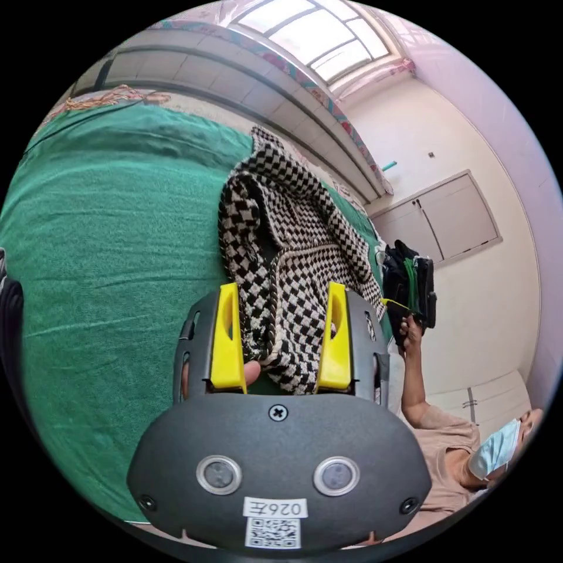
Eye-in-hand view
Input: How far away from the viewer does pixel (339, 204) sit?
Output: 0.731m
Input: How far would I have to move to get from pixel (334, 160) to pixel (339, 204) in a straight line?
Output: 1.202m
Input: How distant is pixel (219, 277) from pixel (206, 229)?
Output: 0.081m
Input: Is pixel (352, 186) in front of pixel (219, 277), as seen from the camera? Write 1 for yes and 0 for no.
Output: 0
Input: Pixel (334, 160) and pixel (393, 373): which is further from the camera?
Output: pixel (334, 160)
